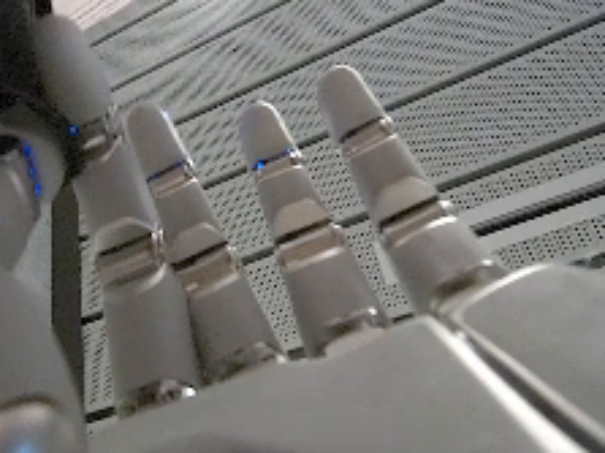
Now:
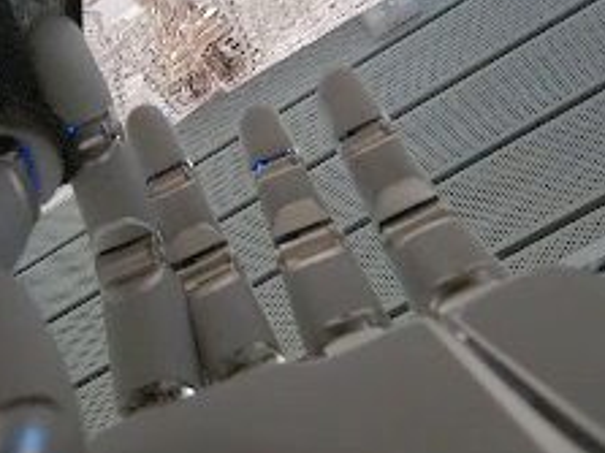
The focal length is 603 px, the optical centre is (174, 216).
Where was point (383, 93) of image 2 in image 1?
out of view
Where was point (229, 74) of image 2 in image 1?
out of view
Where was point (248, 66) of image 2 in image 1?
out of view
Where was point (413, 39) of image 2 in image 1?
out of view
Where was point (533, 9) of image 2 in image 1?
out of view
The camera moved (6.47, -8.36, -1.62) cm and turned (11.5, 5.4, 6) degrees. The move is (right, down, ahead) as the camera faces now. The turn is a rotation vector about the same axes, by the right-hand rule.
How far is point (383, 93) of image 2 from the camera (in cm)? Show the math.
Match in image 1: out of view, so can't triangulate
Depth by eye: about 143.1 cm
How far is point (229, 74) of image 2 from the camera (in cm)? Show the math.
Match in image 1: out of view, so can't triangulate
Depth by eye: about 54.4 cm
